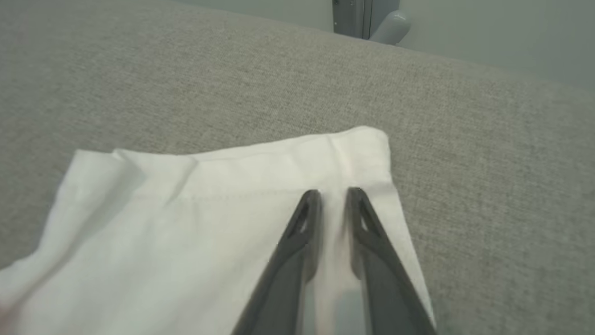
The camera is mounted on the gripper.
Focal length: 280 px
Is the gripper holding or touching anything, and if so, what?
The gripper's fingertips appear to be touching or pinching a white cloth.
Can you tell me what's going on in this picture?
A gripper with two dark fingers reaches toward a piece of white fabric spread on a grey textured surface, with a pale panel and some metal hardware in the background.
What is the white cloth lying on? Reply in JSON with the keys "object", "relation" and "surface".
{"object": "white cloth", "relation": "on", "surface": "grey textured surface"}
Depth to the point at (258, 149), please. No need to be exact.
about 5 in
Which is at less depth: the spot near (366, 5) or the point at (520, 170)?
the point at (520, 170)
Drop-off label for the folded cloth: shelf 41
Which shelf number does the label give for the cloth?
Shelf 41
